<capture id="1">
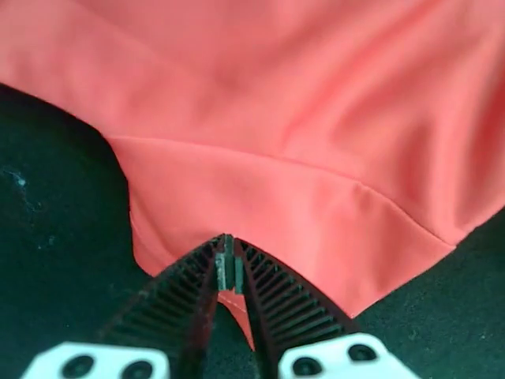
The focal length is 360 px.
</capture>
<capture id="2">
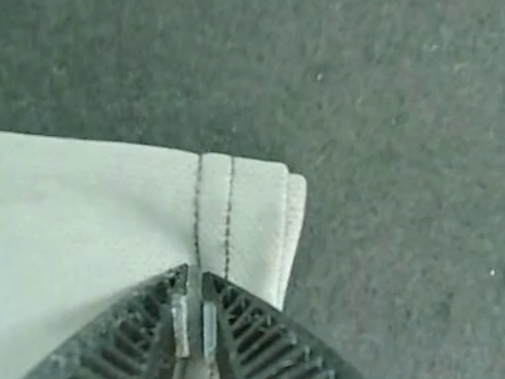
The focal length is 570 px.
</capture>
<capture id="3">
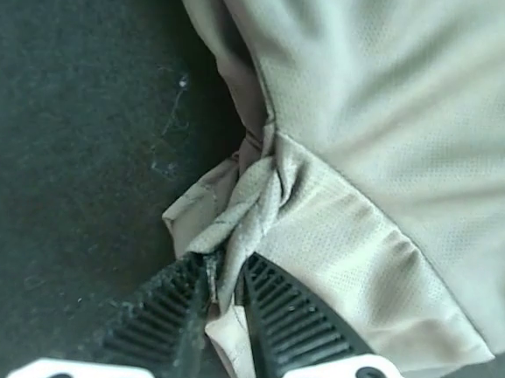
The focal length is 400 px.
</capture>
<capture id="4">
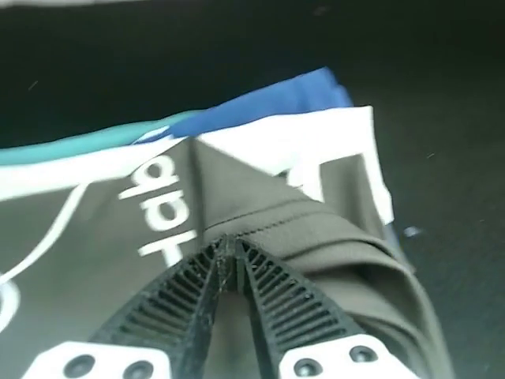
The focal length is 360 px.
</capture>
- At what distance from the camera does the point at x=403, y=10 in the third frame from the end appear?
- 12.7 centimetres
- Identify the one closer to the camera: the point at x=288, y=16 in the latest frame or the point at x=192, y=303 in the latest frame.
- the point at x=192, y=303 in the latest frame
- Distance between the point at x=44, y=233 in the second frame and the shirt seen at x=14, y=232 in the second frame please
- 0.6 centimetres
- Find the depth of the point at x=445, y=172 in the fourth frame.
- 22.7 centimetres
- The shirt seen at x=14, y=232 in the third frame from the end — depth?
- 11.8 centimetres
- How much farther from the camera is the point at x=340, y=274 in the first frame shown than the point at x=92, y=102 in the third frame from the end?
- 3.2 centimetres
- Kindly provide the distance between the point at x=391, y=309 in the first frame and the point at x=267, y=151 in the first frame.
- 10.6 centimetres
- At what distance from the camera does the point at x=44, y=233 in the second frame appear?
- 11.9 centimetres
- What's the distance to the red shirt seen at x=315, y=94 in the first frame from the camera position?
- 14.1 centimetres
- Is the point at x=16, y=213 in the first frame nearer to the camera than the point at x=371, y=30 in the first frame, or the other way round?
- the point at x=371, y=30 in the first frame
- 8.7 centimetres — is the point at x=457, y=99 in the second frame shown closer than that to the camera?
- no
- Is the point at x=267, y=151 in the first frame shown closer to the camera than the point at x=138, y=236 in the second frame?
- no
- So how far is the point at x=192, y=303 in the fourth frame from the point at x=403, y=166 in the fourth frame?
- 17.5 centimetres
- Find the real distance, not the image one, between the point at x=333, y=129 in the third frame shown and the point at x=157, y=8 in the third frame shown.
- 7.6 centimetres
